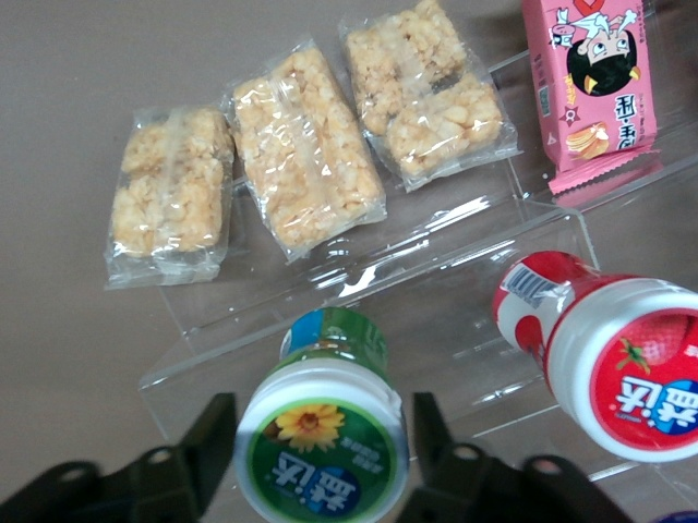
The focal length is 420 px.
further back: the point at (395, 83) or the red-lidded gum at pixel (622, 371):
The point at (395, 83).
the point at (51, 174) depth (from camera):
0.28 meters.
distance camera to the green gum at pixel (322, 440):
0.13 meters.
depth of the point at (146, 352):
0.30 meters.
the point at (365, 146) depth:
0.24 meters.
the red-lidded gum at pixel (622, 371) distance from the point at (668, 150):
0.22 meters.
straight-line distance the green gum at pixel (322, 440) to the point at (395, 83):
0.19 meters.
spatial distance the point at (146, 352) to the point at (365, 146):
0.21 meters.
